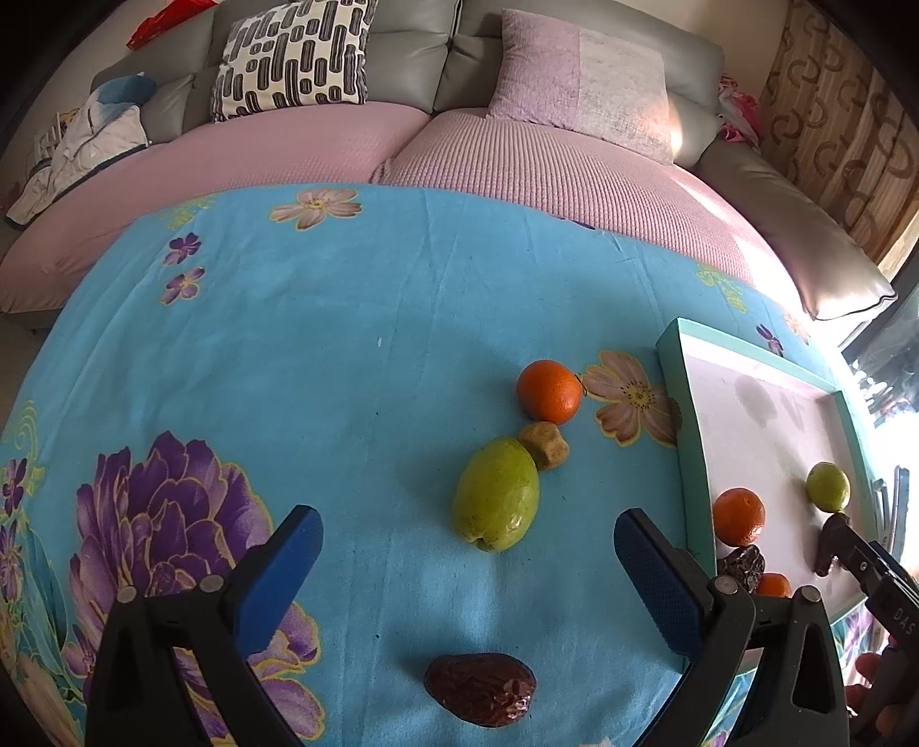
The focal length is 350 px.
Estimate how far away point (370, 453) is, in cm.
16.7
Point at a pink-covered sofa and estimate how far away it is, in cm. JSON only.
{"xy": [517, 167], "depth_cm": 37.2}
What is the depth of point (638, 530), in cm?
9.2
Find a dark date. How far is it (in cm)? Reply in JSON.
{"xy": [481, 688], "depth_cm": 10.2}
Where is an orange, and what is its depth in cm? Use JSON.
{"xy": [549, 391], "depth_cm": 17.1}
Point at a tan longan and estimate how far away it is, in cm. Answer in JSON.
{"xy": [544, 444], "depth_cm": 16.5}
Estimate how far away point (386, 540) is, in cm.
14.7
